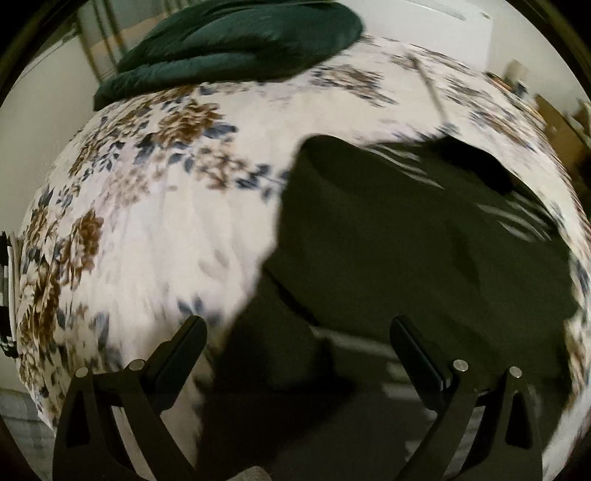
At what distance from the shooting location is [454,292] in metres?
0.180

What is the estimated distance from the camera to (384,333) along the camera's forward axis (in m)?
0.172

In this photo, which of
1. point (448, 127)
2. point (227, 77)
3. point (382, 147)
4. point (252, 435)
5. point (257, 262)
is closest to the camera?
point (252, 435)

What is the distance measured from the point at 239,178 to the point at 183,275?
0.131 m

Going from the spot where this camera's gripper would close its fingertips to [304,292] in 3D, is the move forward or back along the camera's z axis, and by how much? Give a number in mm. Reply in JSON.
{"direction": "forward", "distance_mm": 61}

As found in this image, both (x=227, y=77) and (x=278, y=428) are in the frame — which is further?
(x=227, y=77)

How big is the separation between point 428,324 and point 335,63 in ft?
2.015

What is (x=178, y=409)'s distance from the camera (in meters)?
0.146

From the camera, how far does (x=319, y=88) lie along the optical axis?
35.5 centimetres

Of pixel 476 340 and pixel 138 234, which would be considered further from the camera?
pixel 138 234

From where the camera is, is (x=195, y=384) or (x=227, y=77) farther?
(x=227, y=77)

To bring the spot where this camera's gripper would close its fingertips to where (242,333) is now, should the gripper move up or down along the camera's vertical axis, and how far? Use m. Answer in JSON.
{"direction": "down", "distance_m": 0.035}

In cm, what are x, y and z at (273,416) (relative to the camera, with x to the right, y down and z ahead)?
(-2.0, 13.3, 14.6)

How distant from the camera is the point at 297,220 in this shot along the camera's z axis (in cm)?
21.7

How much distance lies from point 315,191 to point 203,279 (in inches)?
5.60

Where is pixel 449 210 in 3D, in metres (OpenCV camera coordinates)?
(0.176, -0.047, 0.216)

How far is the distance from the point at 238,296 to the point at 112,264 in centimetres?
17.8

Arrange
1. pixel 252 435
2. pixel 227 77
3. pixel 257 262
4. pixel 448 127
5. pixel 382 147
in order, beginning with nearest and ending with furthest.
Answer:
pixel 252 435
pixel 257 262
pixel 382 147
pixel 448 127
pixel 227 77

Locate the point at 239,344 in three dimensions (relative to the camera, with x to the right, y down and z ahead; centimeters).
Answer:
(-4.9, 7.8, 17.4)

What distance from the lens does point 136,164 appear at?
0.289 m

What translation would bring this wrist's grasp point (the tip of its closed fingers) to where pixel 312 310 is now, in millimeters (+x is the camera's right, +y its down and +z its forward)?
(13, 15, 54)

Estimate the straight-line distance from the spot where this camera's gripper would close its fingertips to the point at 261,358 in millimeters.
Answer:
71

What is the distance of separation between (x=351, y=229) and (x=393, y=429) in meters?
0.192

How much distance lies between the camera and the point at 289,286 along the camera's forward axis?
0.195 metres

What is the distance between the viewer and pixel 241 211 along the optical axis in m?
0.235

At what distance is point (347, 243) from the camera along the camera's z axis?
0.208m

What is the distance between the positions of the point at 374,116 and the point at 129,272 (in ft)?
1.362
